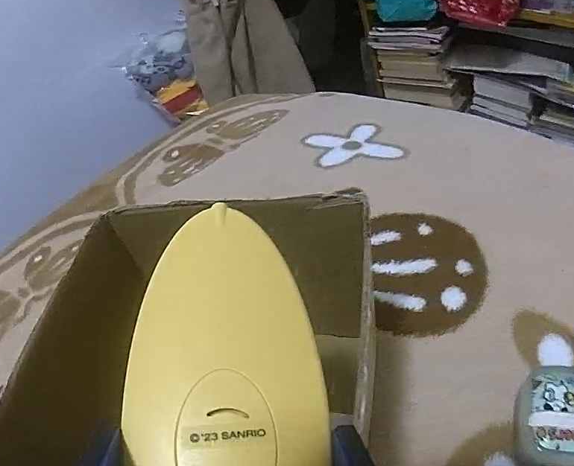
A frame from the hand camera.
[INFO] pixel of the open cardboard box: [33, 374]
